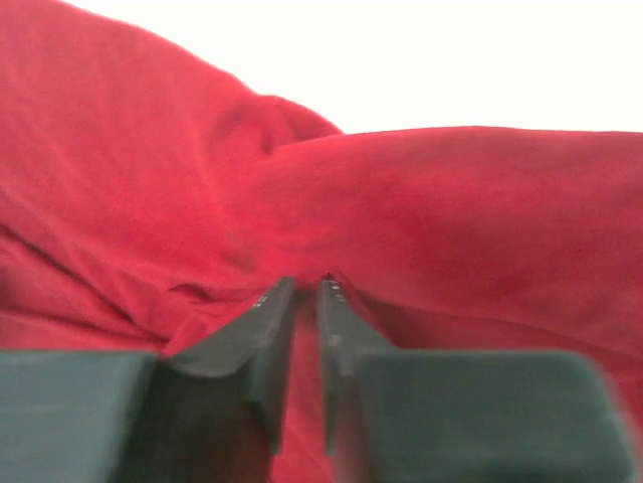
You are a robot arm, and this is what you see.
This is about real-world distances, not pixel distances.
> Based on this photo, what's the distance between the spot at pixel 129,324 and the spot at pixel 261,355?
7 inches
> Tell me the distance from the viewpoint to the spot at pixel 378,244.
6 inches
> What depth would a depth sensor at the camera report for the spot at pixel 129,324?
9 inches
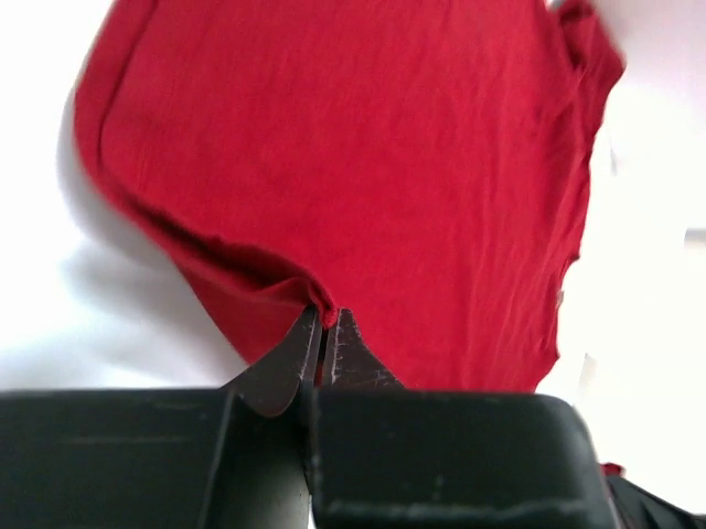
> Based on this photo, what's the distance between the spot at pixel 458,64 and the spot at pixel 396,40?
3 inches
> Tell me the distance from the viewpoint to the spot at pixel 158,111.
7 inches
> What depth would a depth sensor at the camera report for the spot at pixel 458,64?
13 inches
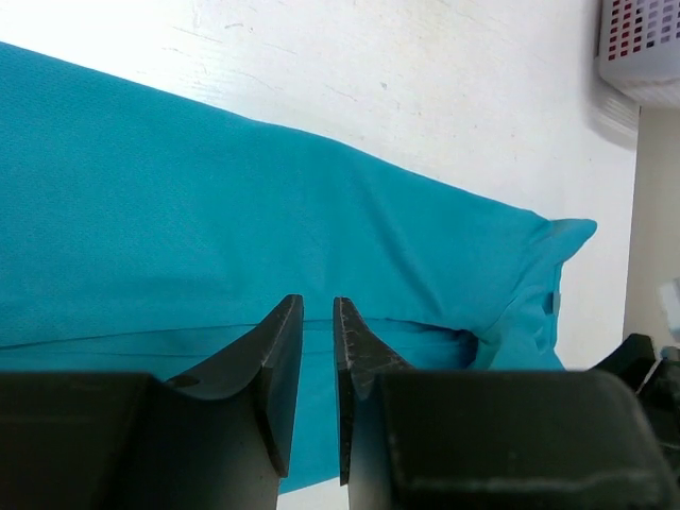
> Based on this photo, what's the distance between the spot at pixel 117,230 and the spot at pixel 590,70?
22 inches
> Tell me the distance from the viewpoint to the spot at pixel 567,46.
18 inches
> What depth would a depth sensor at the camera report for the spot at pixel 117,230?
7 inches
